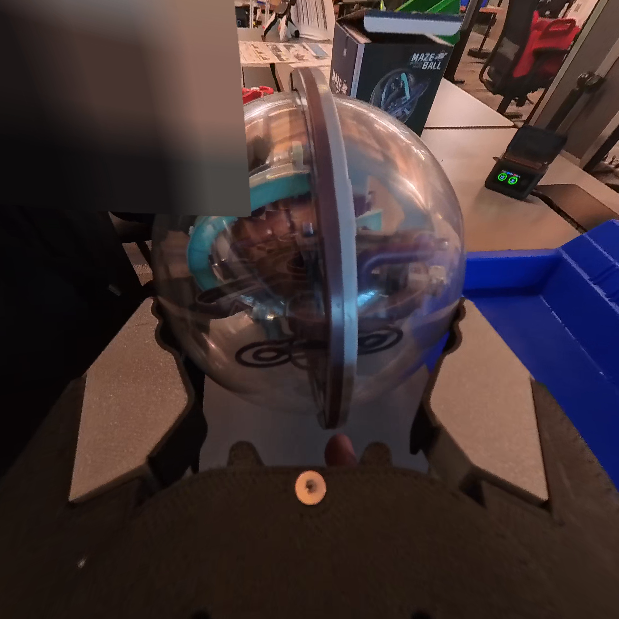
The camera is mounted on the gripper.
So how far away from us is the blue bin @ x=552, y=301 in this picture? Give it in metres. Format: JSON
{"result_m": 0.321}

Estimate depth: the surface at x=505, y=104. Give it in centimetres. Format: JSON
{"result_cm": 221.0}

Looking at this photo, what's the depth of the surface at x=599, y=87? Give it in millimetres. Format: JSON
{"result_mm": 578}

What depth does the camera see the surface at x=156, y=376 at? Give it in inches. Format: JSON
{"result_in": 3.1}

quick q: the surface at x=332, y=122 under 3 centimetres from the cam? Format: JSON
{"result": false}

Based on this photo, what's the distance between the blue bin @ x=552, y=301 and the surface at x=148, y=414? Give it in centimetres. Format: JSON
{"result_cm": 42.8}

